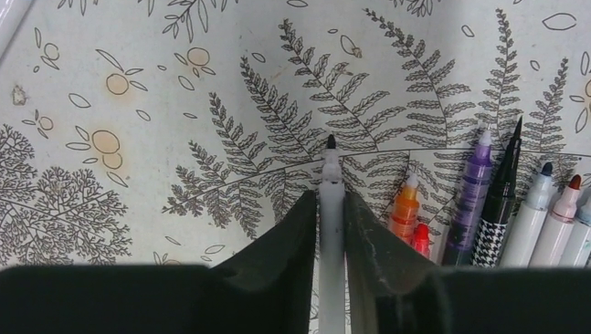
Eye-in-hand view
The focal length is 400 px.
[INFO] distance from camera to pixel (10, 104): 6.4 in
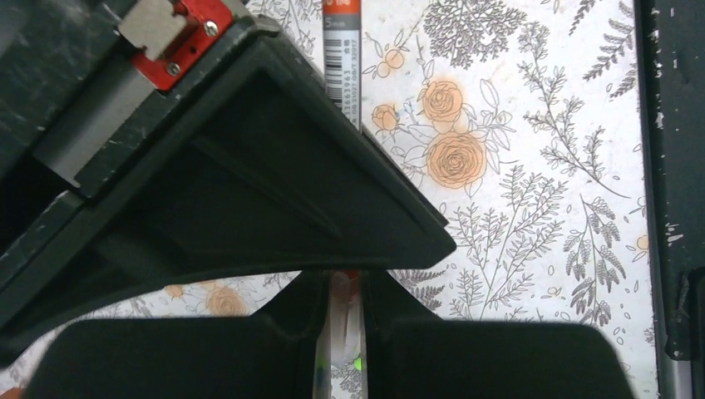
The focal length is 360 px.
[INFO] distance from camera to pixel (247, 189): 3.6 in
